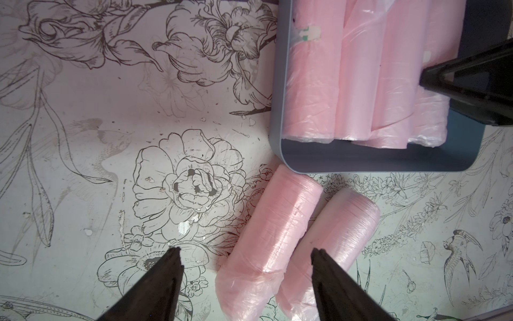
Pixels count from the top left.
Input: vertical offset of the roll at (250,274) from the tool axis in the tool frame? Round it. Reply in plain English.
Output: Move the gripper 3 inches down.
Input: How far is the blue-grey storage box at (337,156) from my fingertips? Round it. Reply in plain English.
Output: About 6 inches from the blue-grey storage box.
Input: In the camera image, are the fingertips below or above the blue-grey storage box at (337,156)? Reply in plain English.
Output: In the camera image, the fingertips are below the blue-grey storage box at (337,156).
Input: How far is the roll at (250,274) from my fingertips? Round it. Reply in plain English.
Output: About 3 inches from the roll at (250,274).
